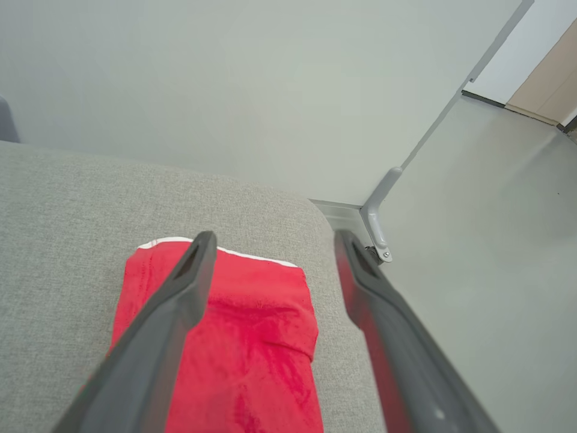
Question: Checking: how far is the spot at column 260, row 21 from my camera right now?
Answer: I'd estimate 525 millimeters.

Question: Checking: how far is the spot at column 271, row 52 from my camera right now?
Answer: I'd estimate 569 millimeters.

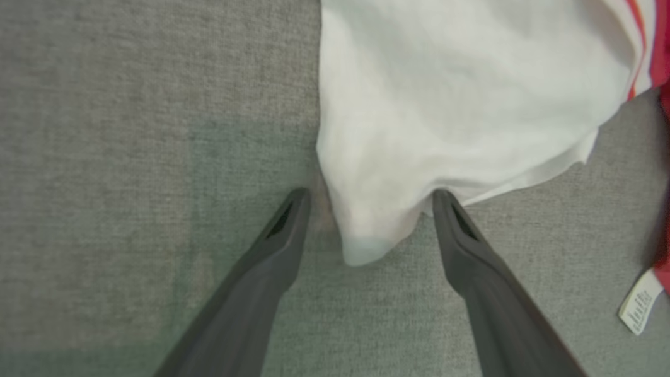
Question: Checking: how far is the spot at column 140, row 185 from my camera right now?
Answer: I'd estimate 87 millimeters.

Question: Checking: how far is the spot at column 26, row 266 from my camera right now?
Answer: I'd estimate 83 millimeters.

